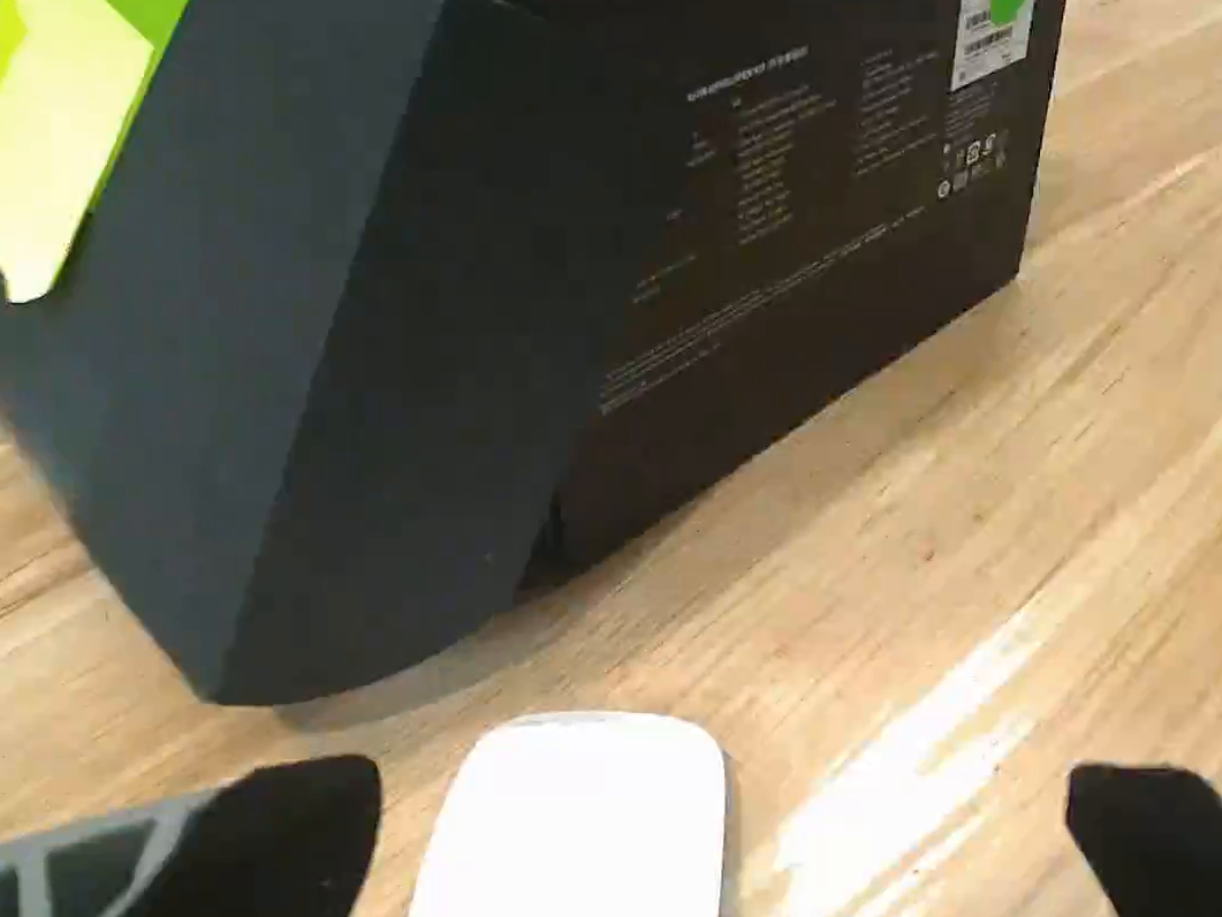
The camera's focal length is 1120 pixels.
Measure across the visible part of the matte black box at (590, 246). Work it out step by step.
True span ≈ 25.8 cm
Endpoints: (108, 181), (979, 300)
Span in pixels = sqrt((979 - 108)^2 + (300 - 181)^2) = 879 px
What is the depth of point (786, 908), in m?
0.220
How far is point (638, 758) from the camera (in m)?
0.237
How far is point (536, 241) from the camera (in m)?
0.221
